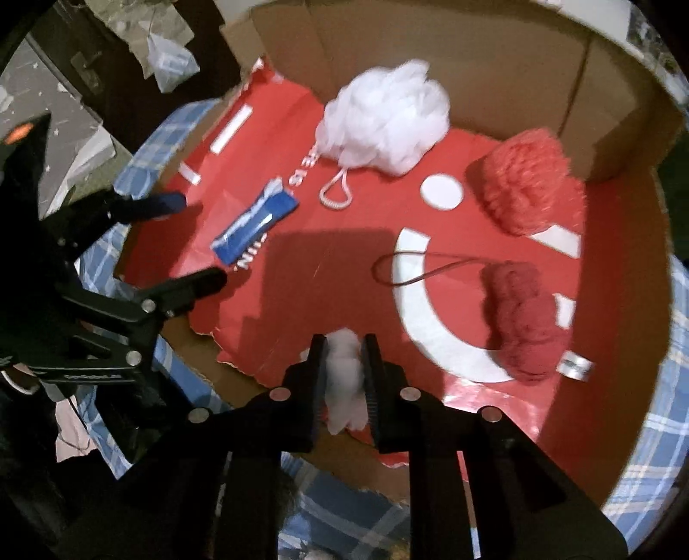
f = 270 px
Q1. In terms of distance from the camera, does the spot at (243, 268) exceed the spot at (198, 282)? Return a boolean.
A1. True

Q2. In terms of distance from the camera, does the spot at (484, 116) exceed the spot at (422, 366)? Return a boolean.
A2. True

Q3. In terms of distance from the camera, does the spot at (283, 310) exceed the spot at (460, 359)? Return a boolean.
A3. True

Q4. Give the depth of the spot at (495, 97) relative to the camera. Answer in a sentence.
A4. It's 14.4 centimetres away.

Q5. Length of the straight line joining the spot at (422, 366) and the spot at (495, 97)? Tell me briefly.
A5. Roughly 20.2 centimetres.

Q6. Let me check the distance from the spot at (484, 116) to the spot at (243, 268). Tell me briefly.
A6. About 23.2 centimetres, straight-line.

